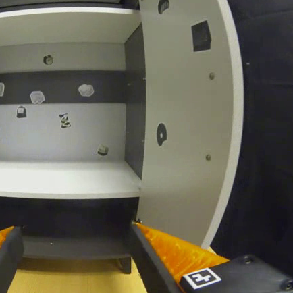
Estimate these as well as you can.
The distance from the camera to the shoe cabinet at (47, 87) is 62.8 cm.
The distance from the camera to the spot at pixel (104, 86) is 68.9 cm.
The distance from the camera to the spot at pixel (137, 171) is 60.3 cm.
